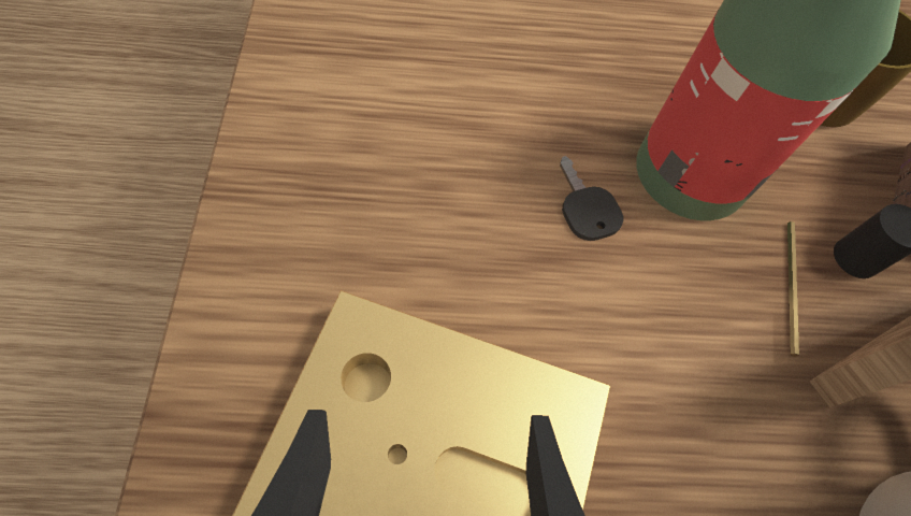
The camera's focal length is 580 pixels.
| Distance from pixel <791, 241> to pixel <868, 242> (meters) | 0.03m |
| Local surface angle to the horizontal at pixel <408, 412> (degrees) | 0° |
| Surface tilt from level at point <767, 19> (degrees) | 61° |
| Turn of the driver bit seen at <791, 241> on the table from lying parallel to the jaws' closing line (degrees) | 77° |
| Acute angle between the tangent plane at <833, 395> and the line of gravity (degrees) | 0° |
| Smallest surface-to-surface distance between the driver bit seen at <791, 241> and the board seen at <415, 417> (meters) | 0.08m |
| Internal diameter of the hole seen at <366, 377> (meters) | 0.02m |
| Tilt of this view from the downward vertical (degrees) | 27° |
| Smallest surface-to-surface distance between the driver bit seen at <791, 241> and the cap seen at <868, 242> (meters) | 0.02m |
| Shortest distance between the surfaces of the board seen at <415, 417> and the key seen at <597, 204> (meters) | 0.07m |
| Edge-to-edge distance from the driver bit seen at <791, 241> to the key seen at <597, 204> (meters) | 0.08m |
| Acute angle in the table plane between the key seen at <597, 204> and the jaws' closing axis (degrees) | 69° |
